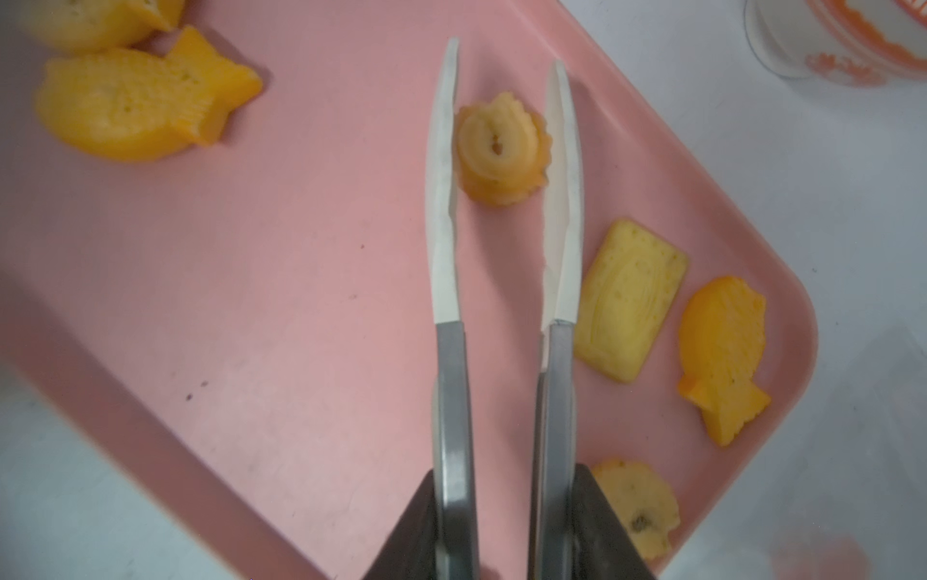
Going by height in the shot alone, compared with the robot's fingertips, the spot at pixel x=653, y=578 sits lower.
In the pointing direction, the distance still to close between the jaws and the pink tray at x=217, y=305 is 0.048 m.
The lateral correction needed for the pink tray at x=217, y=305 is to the left.
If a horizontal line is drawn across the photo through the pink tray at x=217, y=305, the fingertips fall below it.
